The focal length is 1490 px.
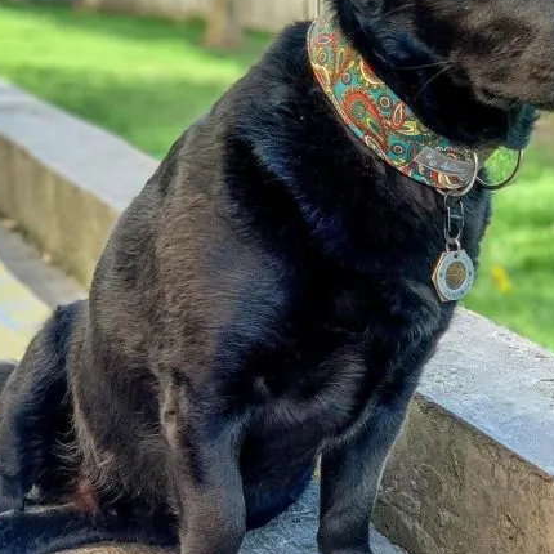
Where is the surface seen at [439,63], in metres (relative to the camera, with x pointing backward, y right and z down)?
(-2.69, 0.29, -0.39)

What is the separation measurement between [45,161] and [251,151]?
335 cm

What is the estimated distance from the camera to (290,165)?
8.95 ft

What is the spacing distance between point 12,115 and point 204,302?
186 inches

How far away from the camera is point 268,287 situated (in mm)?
2659

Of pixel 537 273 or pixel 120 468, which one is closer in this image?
pixel 120 468

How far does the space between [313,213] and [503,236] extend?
13.8 feet

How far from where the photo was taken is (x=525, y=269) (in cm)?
619

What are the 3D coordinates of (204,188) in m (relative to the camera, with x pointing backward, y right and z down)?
(-2.79, -0.14, -0.16)

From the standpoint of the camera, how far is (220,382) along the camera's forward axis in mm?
2681

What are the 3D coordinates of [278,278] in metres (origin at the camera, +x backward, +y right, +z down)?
(-2.66, 0.00, 0.00)

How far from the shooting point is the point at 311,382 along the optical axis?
8.91ft

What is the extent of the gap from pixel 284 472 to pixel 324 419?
229 mm

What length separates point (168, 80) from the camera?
44.4 ft

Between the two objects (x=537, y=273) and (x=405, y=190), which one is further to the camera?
(x=537, y=273)

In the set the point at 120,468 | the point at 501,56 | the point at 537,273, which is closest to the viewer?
the point at 501,56

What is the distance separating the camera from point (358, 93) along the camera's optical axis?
2.72 m

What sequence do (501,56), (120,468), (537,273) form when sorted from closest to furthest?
(501,56) < (120,468) < (537,273)

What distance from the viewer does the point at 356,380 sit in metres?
2.74

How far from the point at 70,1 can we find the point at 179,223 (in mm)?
25581

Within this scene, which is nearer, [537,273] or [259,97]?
[259,97]

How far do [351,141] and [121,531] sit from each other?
1.07 m

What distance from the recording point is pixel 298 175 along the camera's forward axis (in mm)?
2714
